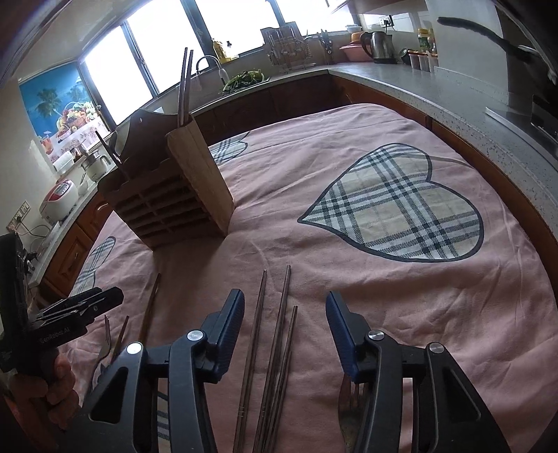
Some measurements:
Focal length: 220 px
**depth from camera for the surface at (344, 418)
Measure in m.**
0.098

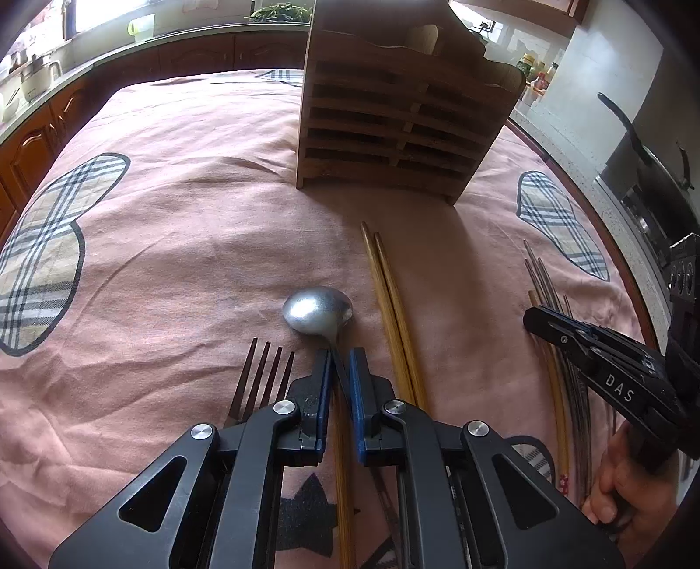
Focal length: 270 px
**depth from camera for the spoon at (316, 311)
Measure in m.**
0.128

